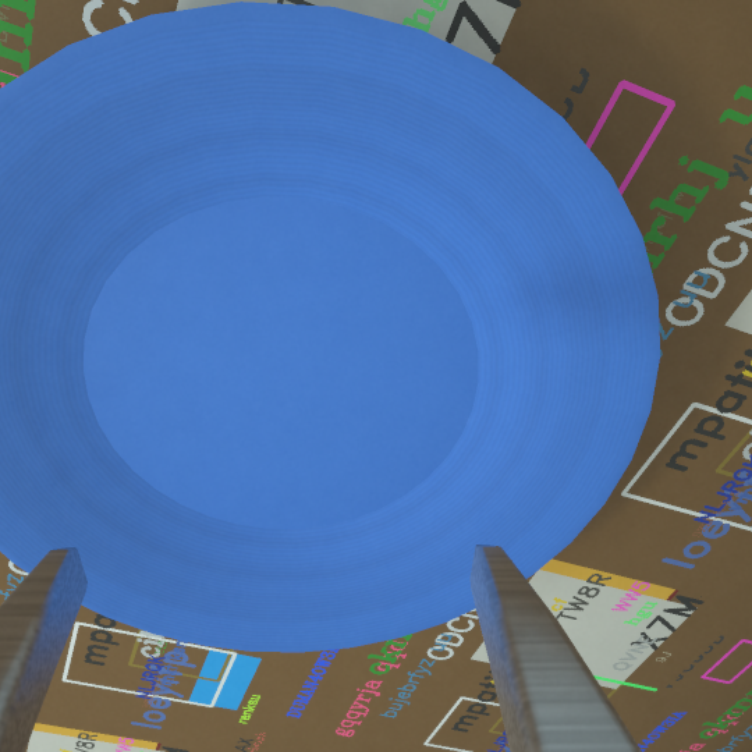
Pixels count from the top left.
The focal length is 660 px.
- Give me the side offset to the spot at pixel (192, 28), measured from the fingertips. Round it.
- left by 0.02 m
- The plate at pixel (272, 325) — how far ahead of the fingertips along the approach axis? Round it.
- about 0.08 m
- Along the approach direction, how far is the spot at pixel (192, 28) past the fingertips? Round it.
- about 0.07 m
